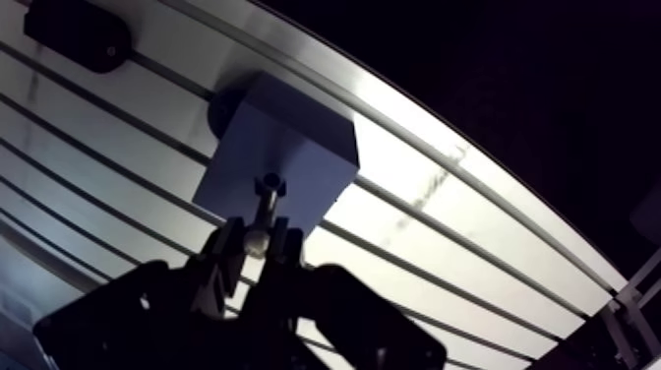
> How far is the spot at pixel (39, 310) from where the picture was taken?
39.2 cm
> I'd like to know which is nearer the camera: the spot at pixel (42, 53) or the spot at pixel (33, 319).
The spot at pixel (42, 53)
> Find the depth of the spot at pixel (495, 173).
28.5 cm
